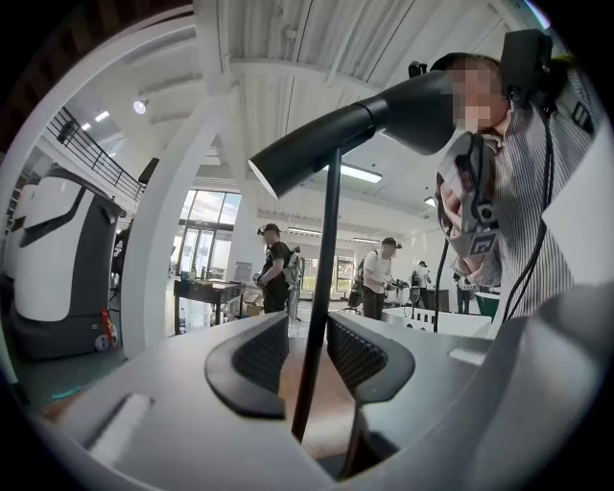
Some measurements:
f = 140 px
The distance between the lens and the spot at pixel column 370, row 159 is 2.1 metres.
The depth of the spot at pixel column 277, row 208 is 4.1 metres.
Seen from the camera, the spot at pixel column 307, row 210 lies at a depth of 4.1 metres.
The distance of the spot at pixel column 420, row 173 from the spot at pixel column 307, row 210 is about 2.9 metres.
